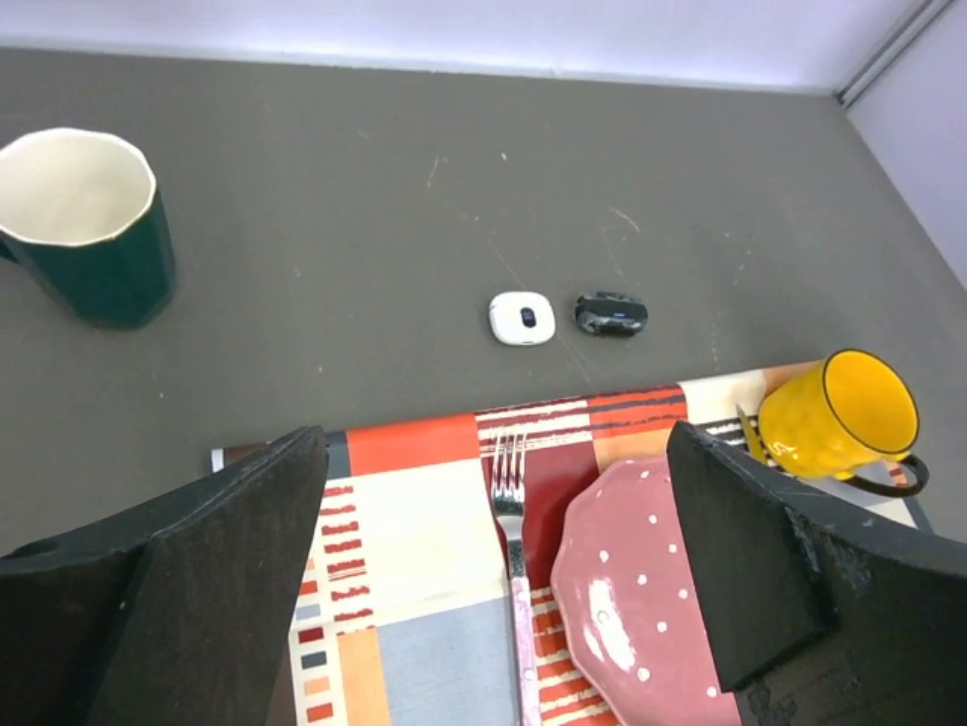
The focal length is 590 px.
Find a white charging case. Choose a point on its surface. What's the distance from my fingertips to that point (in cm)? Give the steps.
Where the fingertips would meet: pixel (495, 440), depth ≈ 14.9 cm
White charging case: pixel (522, 316), depth ≈ 47.6 cm
Ahead = object depth - fingertip depth = 47.6 - 14.9 = 32.7 cm
Right of the fingertips ≈ 2.4 cm
Down from the fingertips ≈ -5.7 cm
Total distance = √(ahead² + right² + down²) = √(32.7² + 2.4² + (-5.7)²) = 33.3 cm
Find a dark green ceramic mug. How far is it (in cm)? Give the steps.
Position in the image: (82, 212)
Opposite edges: (87, 132), (87, 321)
Span in pixels = 321 - 132 = 189 px
Actual span ≈ 11.6 cm
Depth = focal length · actual span / span in pixels = 590 · 11.6 / 189 = 36.2 cm
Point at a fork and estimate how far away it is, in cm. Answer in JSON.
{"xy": [508, 460], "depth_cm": 43.3}
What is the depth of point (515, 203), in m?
0.564
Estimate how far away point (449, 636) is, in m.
0.375
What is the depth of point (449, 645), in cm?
37.2
